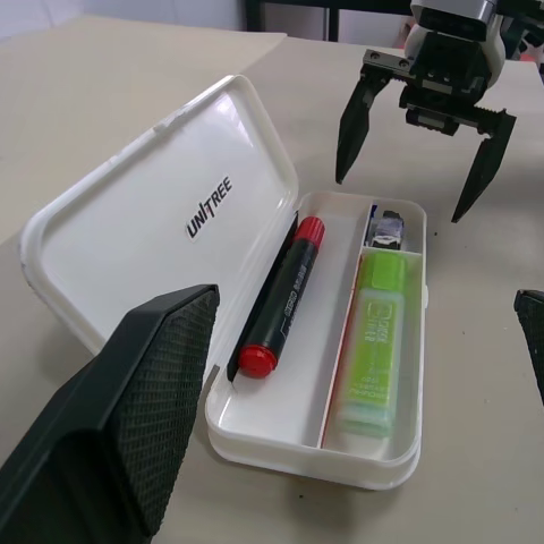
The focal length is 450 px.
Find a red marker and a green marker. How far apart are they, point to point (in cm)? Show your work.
Red marker: pixel (261, 351), depth ~ 19.3 cm
Green marker: pixel (366, 413), depth ~ 17.4 cm
Offset in the image plane ~ 4.9 cm
Depth offset = 19.3 - 17.4 = 1.9 cm
Total distance = sqrt(offset in the image plane**2 + depth offset**2) = sqrt(4.9**2 + 1.9**2) = 5.3 cm
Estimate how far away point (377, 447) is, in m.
0.170
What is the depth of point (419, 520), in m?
0.150
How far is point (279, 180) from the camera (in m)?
0.283
